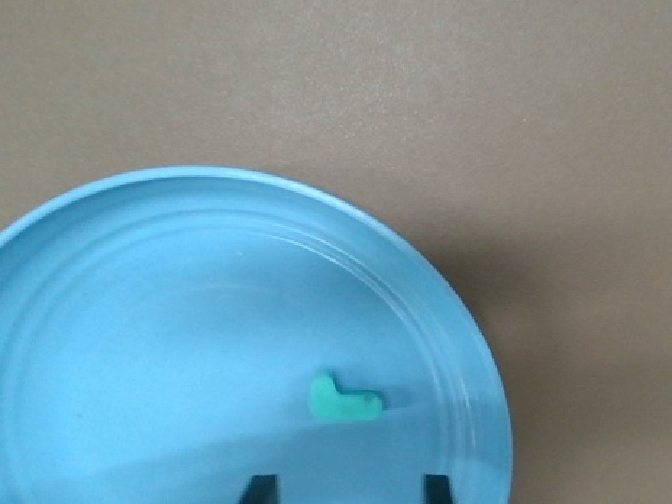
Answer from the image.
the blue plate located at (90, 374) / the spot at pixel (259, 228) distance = 3.2 inches.
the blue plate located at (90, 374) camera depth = 8.1 inches.
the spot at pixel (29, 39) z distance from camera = 7.7 inches.
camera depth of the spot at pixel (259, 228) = 7.5 inches.
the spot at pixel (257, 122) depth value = 7.7 inches.
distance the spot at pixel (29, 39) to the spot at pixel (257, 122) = 3.1 inches.
